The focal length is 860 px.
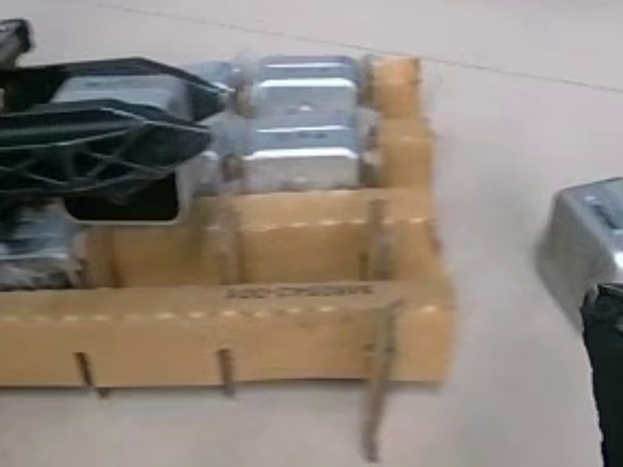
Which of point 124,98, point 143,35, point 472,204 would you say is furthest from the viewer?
point 143,35

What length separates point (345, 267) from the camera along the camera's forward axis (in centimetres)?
28.0

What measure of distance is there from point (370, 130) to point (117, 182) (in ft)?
0.365

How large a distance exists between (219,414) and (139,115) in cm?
9.4

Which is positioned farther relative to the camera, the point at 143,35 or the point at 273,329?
the point at 143,35

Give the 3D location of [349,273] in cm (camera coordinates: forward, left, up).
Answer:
(28.0, -1.1, -1.3)

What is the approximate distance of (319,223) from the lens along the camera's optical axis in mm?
280

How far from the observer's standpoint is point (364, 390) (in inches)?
10.41

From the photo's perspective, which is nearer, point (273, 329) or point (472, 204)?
point (273, 329)

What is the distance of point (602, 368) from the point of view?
3.95 inches

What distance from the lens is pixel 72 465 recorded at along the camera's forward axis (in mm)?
249

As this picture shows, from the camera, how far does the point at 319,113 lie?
0.321 m

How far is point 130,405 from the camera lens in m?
0.265

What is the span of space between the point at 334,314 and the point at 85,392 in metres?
0.087

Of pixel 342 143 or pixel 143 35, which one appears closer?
pixel 342 143

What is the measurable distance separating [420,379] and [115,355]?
0.091 metres

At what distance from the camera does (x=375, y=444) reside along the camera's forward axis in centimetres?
24.8

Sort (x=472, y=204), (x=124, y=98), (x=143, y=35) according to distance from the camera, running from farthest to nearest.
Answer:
(x=143, y=35), (x=472, y=204), (x=124, y=98)

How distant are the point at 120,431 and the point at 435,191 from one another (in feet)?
0.506

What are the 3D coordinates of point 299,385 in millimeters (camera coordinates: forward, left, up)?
(267, 4, -47)

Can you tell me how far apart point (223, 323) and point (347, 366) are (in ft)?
0.129

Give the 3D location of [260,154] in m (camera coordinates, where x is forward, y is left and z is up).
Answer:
(0.293, 0.018, 0.027)

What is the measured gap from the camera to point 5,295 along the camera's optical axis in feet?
0.843
